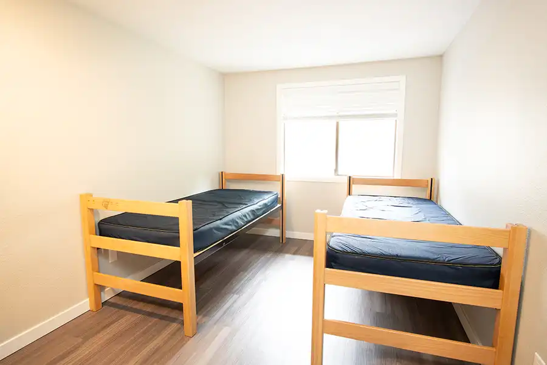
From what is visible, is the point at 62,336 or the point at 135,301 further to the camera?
the point at 135,301

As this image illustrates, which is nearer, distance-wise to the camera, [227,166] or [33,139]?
[33,139]

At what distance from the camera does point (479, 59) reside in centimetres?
195

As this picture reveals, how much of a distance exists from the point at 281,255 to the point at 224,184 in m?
1.30

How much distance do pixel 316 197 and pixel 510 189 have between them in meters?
2.44

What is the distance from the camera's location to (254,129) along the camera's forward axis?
3.96 m

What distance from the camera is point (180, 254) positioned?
72.5 inches

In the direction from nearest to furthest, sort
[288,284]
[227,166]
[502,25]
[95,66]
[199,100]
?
1. [502,25]
2. [95,66]
3. [288,284]
4. [199,100]
5. [227,166]

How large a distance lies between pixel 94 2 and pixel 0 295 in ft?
6.30

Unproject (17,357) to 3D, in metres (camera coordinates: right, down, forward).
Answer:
(-1.46, 1.00, 1.67)

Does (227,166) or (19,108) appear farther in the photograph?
(227,166)

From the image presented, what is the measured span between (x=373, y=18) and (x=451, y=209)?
1699 mm

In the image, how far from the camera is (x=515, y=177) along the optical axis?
139 cm

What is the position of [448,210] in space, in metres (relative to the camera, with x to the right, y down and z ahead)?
(1.56, 0.25, 2.60)

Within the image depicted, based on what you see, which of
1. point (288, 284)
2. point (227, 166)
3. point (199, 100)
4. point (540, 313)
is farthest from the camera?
point (227, 166)

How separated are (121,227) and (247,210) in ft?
3.50

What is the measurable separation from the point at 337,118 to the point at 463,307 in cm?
239

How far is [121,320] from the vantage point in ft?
6.63

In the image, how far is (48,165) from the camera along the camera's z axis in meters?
1.88

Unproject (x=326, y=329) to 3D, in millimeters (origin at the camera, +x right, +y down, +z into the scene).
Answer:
(278, 766, 1522)

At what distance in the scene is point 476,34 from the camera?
2.04 metres

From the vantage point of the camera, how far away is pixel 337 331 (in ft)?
4.96

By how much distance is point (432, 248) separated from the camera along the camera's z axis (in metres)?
1.56
